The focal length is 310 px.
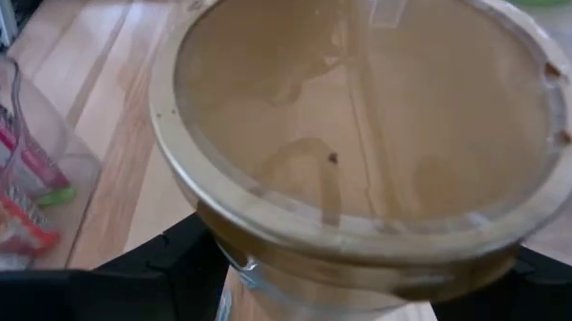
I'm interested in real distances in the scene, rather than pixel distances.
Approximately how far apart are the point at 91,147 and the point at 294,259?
317 mm

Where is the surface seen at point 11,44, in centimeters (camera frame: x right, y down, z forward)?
(-35.8, -15.2, 40.9)

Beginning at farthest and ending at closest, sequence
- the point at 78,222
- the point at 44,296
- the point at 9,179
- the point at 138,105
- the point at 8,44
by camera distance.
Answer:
the point at 8,44 > the point at 138,105 > the point at 78,222 > the point at 9,179 > the point at 44,296

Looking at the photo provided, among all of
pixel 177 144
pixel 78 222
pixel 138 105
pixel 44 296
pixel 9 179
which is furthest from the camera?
pixel 138 105

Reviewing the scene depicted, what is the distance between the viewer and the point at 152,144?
0.990 ft

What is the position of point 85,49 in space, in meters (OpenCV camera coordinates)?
(-0.254, -0.140, 0.393)

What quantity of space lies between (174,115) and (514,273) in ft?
0.24

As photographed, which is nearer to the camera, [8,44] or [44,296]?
[44,296]

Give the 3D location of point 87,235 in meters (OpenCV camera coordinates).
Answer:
(-0.164, 0.062, 0.258)

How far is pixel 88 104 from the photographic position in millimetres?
340

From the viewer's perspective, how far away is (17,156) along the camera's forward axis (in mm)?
245

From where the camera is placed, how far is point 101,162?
11.66 inches

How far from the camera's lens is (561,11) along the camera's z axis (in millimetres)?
336

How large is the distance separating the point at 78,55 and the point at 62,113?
0.317 feet

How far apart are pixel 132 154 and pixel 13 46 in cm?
27.8

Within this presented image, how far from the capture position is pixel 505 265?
0.06 metres

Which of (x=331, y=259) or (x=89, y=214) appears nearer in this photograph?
(x=331, y=259)

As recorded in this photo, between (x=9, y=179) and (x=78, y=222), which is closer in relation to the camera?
(x=9, y=179)

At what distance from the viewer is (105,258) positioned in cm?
24.6

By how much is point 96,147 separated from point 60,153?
0.03 meters

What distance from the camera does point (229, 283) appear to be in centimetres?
22.6

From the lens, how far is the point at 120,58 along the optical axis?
0.38 m

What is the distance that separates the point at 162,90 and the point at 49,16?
20.51 inches
